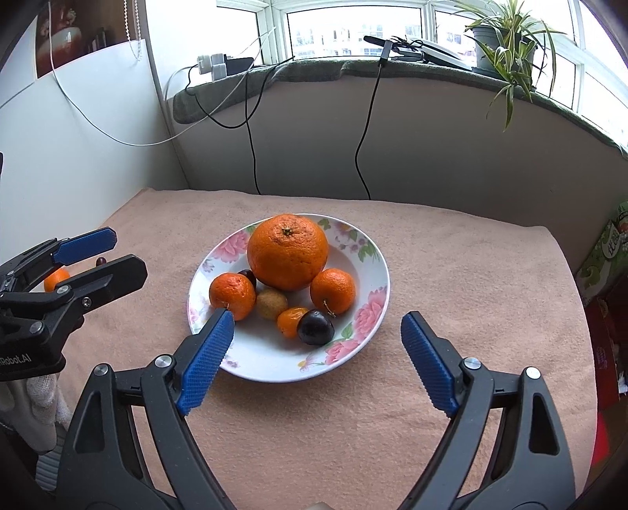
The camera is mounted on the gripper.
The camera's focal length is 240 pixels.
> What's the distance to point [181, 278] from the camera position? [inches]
9.9 inches.
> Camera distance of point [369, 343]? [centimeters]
17.9 centimeters.
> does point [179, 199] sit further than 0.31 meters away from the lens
Yes.
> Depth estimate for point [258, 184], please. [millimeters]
518 millimeters.
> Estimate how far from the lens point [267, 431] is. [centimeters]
13.2 centimeters.
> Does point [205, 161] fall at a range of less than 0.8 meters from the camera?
Yes.
